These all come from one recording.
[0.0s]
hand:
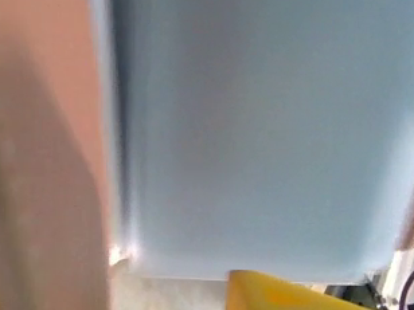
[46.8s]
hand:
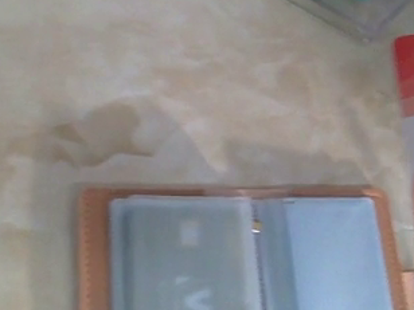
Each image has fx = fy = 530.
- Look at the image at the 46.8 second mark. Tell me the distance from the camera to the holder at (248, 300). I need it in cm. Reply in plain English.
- Close to 23.1 centimetres.
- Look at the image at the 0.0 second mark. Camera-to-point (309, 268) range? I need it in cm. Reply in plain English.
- Around 13.1 centimetres.
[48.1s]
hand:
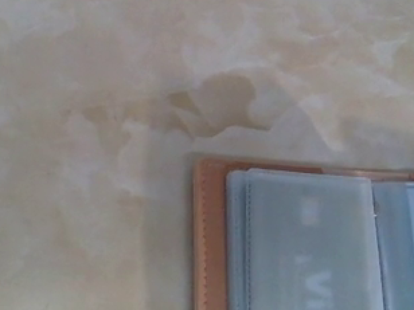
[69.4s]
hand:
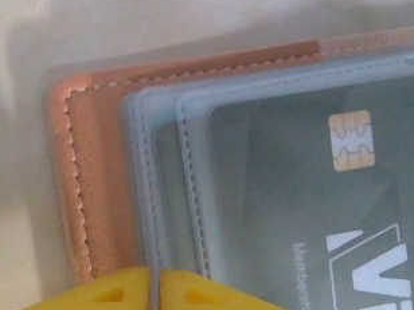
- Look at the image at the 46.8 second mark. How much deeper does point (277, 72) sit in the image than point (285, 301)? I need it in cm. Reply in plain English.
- About 3.8 centimetres.
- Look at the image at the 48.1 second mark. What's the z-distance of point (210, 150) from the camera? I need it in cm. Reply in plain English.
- Around 22.0 centimetres.
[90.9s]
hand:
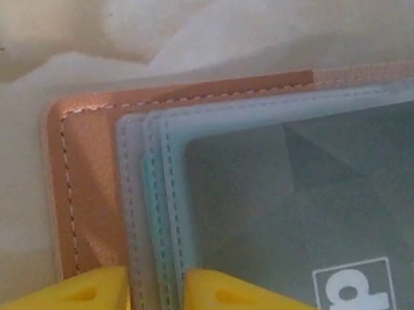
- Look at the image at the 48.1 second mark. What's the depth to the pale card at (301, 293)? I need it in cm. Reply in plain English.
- I'd say 20.9 centimetres.
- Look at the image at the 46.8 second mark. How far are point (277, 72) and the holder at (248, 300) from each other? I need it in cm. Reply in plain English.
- That's roughly 11.5 centimetres.
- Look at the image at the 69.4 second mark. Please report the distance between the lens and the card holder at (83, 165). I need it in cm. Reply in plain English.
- It's about 9.5 centimetres away.
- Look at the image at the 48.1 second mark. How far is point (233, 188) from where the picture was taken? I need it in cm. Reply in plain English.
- The camera is 20.9 centimetres from point (233, 188).
